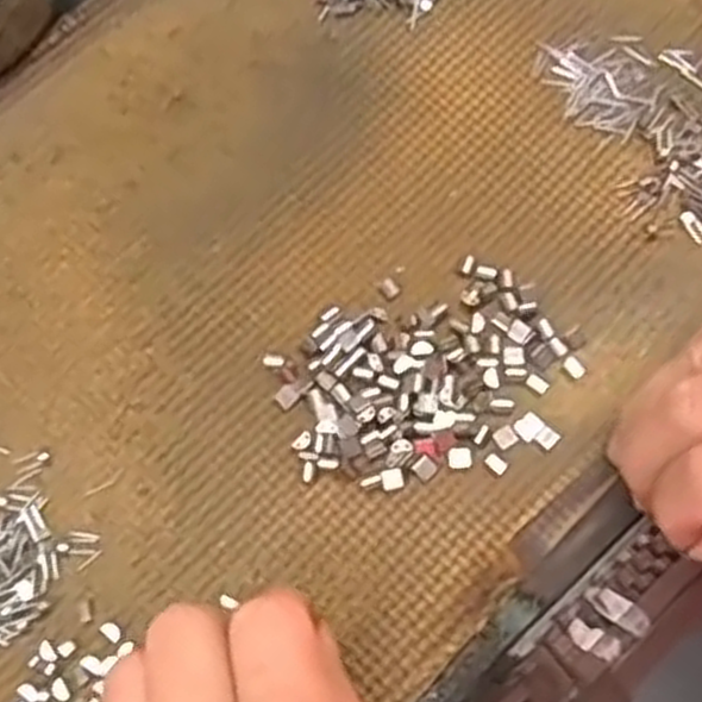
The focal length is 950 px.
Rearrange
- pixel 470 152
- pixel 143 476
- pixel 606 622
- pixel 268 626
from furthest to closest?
pixel 470 152, pixel 143 476, pixel 606 622, pixel 268 626

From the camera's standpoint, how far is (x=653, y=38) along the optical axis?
1.172 ft

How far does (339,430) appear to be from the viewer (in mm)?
301

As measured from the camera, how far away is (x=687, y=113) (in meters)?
0.343

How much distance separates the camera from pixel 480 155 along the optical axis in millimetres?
344

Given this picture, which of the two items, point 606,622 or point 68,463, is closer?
point 606,622

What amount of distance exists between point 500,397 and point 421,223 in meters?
0.069

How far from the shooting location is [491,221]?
335 mm

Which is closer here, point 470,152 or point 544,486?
point 544,486

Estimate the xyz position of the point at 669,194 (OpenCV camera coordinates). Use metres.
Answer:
(0.108, -0.053, 0.332)

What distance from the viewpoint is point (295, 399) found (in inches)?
12.18

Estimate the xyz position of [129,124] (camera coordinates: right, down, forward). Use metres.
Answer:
(-0.081, -0.082, 0.351)

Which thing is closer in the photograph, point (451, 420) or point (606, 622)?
point (606, 622)

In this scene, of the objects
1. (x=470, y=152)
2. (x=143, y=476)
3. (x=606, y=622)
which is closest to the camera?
(x=606, y=622)

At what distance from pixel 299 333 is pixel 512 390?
2.85 inches

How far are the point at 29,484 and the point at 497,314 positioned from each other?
163 millimetres

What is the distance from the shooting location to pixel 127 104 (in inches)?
13.97

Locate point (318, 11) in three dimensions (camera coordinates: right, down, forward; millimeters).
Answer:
(-13, -125, 362)

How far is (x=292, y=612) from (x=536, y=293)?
0.468ft

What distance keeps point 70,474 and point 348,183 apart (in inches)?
5.46

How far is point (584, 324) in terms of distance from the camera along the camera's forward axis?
321mm

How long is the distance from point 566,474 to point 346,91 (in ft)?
0.523

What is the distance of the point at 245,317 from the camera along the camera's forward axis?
1.054 feet
